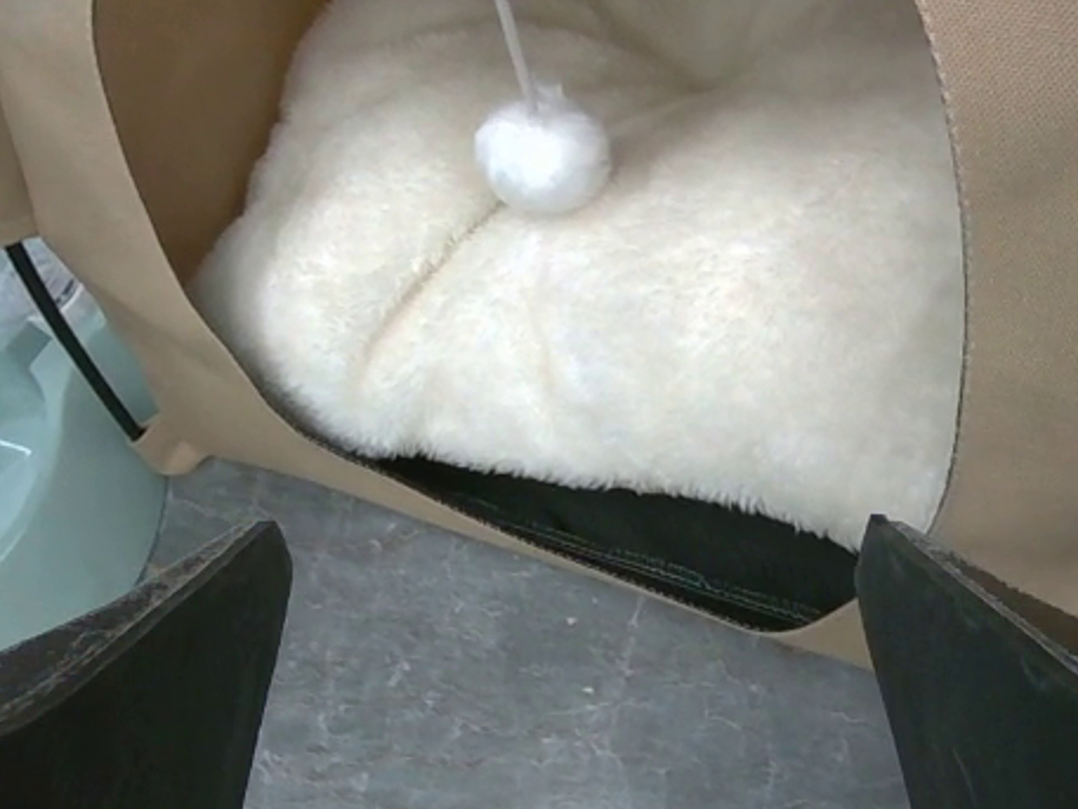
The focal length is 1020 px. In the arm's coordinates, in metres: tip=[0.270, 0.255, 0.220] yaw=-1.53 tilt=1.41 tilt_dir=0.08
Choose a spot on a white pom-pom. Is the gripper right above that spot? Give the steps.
White pom-pom: pixel (543, 159)
Going straight down, the gripper lands at: (758, 791)
Error right in the image ≈ -0.029 m
Error up in the image ≈ 0.151 m
Image right, in the arm's axes = (cos(yaw), sin(yaw)) = (cos(-1.53), sin(-1.53)) = (0.041, -0.999)
Image up, in the arm's axes = (-sin(yaw), cos(yaw)) = (0.999, 0.041)
Move = error right × image right + error up × image up = -0.029 × (0.041, -0.999) + 0.151 × (0.999, 0.041) = (0.150, 0.035) m
Goal = tip + move = (0.270, 0.255) + (0.150, 0.035) = (0.420, 0.290) m
Length of the move = √(0.150² + 0.035²) = 0.154 m
Lined up (within 0.02 m)? 0.154 ≥ 0.02, so no
